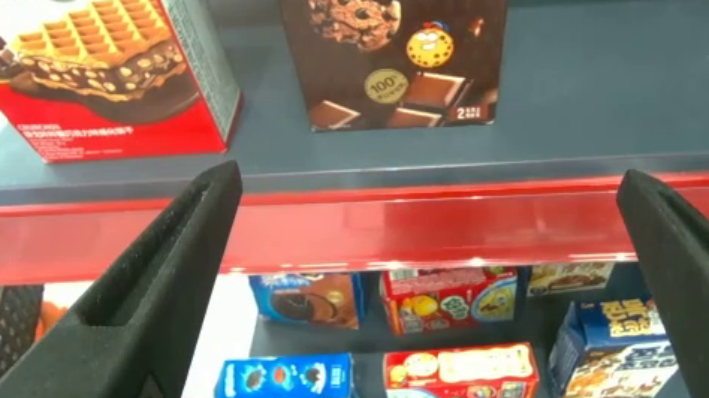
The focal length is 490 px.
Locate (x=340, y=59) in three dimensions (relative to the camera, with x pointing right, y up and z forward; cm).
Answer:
(-0.6, 5.9, 21.0)

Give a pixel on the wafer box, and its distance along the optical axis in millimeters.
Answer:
[90, 39], 199 millimeters

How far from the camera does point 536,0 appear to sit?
296 millimetres

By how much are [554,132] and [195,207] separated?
17.1 centimetres

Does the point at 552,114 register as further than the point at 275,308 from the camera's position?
No

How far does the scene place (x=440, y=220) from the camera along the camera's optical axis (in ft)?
0.706

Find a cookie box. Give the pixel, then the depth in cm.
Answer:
(391, 26), 19.6 cm

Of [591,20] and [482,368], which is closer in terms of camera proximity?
[591,20]

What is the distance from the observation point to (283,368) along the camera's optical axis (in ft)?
1.626

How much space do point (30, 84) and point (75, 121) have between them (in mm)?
22

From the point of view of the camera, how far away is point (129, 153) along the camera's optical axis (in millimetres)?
243

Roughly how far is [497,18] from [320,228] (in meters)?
0.115

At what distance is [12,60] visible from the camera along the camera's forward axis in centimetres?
20.8

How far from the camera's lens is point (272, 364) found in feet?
1.642

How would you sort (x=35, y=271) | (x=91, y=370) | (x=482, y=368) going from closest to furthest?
1. (x=91, y=370)
2. (x=35, y=271)
3. (x=482, y=368)

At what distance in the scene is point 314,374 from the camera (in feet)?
1.604

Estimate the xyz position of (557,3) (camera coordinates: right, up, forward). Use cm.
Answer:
(12.4, 11.9, 29.2)

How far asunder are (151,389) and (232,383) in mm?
446

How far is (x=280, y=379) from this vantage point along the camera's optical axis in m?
0.489
